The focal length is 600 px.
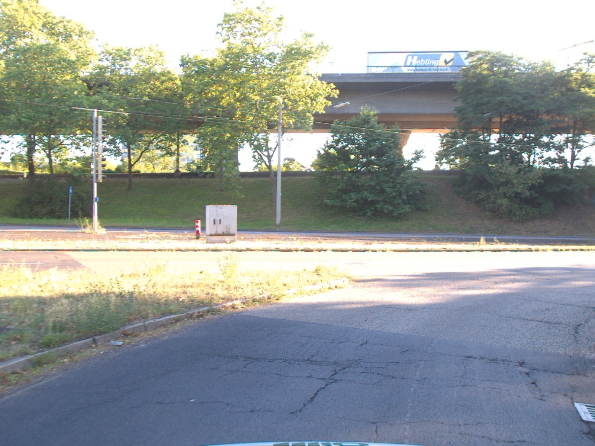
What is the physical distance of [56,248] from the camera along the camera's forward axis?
750 inches

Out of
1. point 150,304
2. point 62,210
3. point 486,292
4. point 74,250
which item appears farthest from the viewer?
point 62,210

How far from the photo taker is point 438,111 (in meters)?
66.5

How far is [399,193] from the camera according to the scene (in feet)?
172

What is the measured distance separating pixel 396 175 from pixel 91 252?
3774 cm

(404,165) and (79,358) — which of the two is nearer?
(79,358)

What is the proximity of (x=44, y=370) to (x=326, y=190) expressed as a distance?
2102 inches

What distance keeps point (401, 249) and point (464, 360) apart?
59.7 feet

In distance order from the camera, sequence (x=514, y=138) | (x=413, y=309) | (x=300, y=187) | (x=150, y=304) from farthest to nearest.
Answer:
(x=300, y=187)
(x=514, y=138)
(x=413, y=309)
(x=150, y=304)

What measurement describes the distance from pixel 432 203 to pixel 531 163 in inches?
432

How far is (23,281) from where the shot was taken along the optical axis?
1059 cm

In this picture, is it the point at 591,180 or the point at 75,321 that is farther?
the point at 591,180

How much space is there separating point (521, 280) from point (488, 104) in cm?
4559

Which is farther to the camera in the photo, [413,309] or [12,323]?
[413,309]

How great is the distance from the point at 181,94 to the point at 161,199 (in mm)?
10571

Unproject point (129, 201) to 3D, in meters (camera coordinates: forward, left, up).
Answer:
(54.33, 15.27, 1.88)

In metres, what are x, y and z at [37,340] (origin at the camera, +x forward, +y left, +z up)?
(6.35, 2.77, -1.19)

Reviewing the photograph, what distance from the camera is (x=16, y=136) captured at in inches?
1624

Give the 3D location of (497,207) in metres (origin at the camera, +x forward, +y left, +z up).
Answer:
(54.34, -18.04, 1.30)

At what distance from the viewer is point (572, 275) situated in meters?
18.0

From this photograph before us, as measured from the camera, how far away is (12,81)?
4514 centimetres

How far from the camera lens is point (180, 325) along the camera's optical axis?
831 cm

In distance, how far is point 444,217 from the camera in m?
53.4
